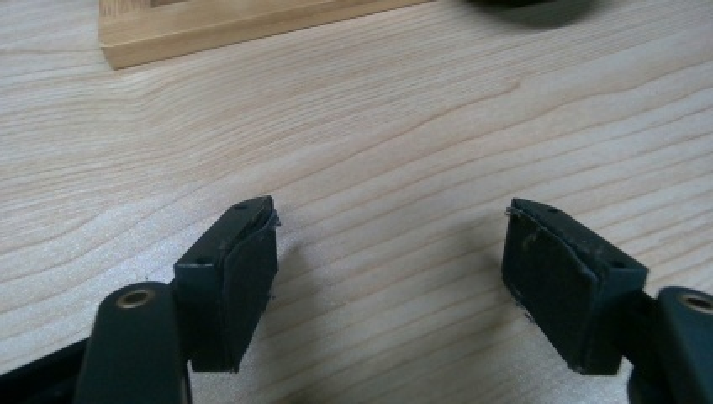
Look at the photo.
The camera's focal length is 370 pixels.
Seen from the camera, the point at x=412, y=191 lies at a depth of 12 cm.
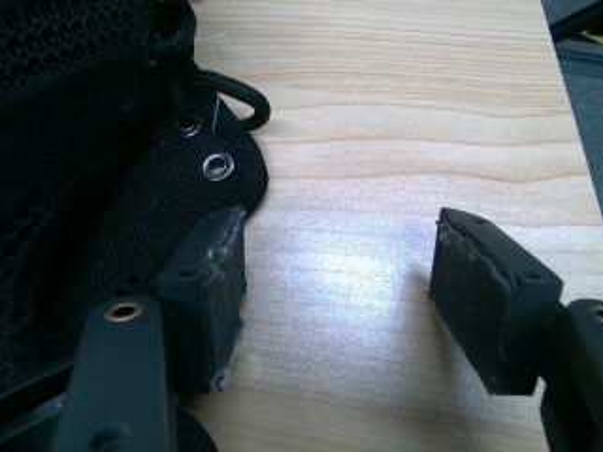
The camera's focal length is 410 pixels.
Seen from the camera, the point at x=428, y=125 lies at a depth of 14 cm.
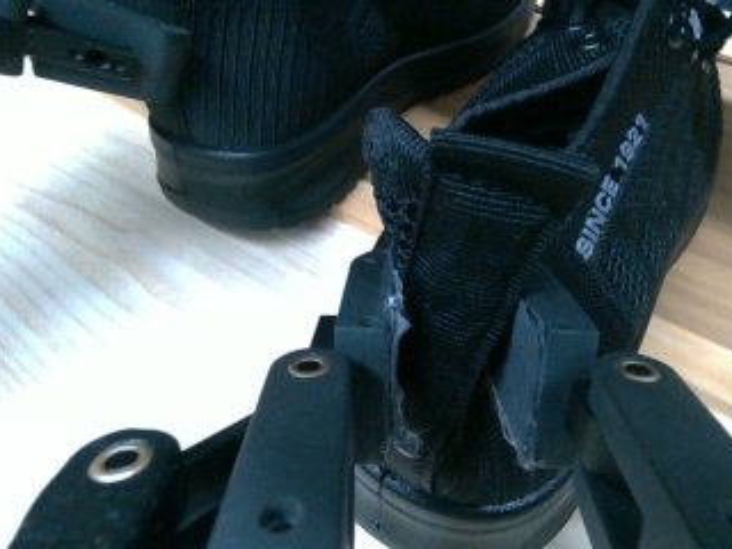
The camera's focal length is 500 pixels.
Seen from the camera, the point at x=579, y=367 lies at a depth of 7 cm.
